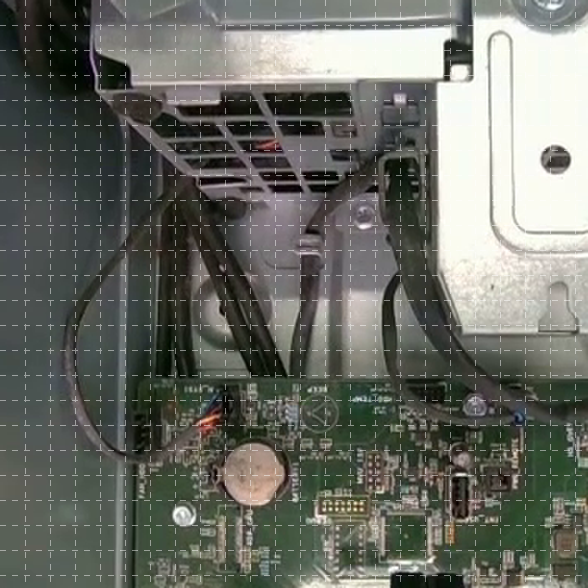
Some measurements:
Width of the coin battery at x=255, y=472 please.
2.2 cm
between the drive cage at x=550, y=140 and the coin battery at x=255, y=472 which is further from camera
the coin battery
